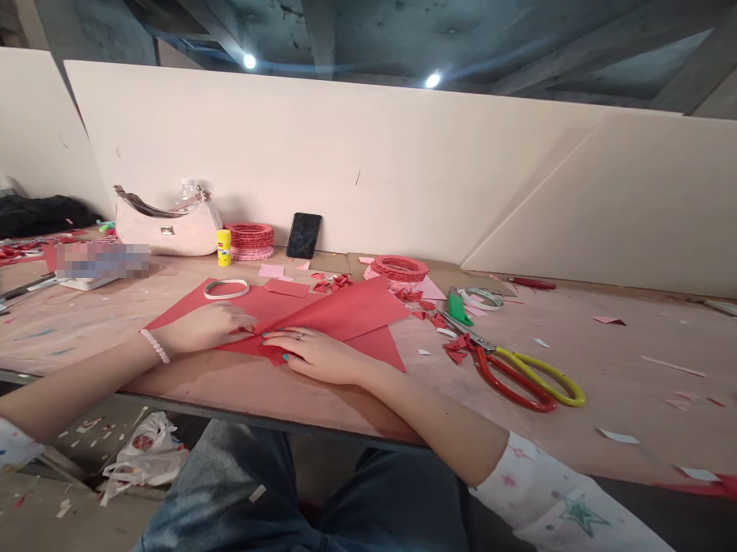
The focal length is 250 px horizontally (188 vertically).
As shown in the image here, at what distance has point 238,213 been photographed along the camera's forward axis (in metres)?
0.634

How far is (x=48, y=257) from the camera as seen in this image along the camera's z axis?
386 millimetres

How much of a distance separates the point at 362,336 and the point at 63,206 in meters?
0.930

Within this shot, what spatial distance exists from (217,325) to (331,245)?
19.99 inches

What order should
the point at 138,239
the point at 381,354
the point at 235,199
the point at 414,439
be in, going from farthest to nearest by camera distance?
1. the point at 235,199
2. the point at 138,239
3. the point at 381,354
4. the point at 414,439

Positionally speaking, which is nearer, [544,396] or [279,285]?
[544,396]

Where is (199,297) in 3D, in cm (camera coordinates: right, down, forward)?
(-30.5, 5.4, 40.5)

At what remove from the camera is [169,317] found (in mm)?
337

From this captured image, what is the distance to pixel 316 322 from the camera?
1.381ft

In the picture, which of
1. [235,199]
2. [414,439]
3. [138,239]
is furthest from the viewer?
[235,199]

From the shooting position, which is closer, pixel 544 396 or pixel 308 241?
pixel 544 396

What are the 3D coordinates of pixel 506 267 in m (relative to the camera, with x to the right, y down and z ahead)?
(0.392, -0.036, 0.902)

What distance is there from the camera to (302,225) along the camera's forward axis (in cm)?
66.7

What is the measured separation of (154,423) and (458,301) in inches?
38.33

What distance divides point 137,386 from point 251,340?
15.0 cm

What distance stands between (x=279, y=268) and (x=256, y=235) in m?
0.121

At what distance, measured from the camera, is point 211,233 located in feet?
1.710

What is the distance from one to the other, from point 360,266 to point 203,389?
20.66 inches

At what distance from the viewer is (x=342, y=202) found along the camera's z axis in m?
0.672

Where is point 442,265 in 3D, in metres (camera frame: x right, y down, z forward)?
(0.205, -0.042, 0.834)

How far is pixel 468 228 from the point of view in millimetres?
762

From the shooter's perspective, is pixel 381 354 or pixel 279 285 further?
pixel 279 285

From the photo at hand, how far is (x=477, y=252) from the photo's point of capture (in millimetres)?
843
